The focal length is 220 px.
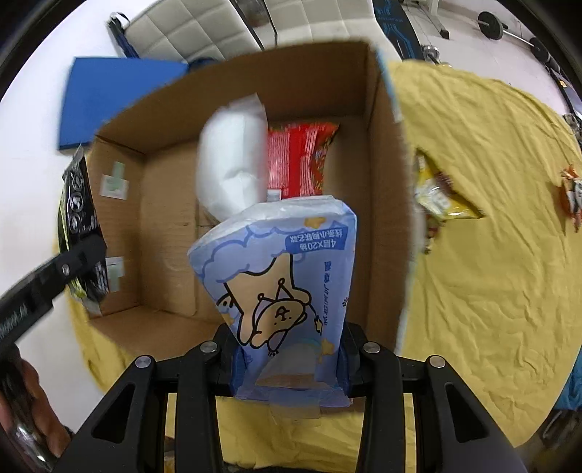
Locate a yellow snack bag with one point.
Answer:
[440, 196]

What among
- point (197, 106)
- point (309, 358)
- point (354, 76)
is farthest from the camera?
point (197, 106)

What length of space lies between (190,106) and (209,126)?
0.223 feet

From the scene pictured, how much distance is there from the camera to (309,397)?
3.58 inches

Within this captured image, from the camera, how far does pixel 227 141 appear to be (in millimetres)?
158

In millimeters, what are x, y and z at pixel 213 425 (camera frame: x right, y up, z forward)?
(-21, -50, 46)

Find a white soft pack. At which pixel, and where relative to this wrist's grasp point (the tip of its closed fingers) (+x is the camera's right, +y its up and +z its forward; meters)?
(232, 163), offset (-0.043, 0.101, 0.032)

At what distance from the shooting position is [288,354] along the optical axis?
0.091 m

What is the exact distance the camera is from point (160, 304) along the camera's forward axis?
28.4 centimetres

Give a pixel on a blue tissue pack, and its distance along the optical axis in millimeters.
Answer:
[287,287], 81 millimeters

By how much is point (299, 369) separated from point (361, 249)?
0.148 m

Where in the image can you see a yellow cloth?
(491, 254)

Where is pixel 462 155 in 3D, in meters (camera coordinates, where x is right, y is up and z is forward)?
(0.193, 0.103, 0.178)

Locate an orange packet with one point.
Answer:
[571, 193]

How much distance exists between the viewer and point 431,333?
0.193 metres

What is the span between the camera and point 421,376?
64 millimetres

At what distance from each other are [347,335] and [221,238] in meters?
0.066

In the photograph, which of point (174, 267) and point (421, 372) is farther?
point (174, 267)

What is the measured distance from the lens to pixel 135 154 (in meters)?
0.268

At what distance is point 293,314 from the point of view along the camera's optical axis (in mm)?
84

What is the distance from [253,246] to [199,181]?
131 mm

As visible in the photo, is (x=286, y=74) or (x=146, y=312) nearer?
(x=286, y=74)

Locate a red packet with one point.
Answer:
(302, 160)
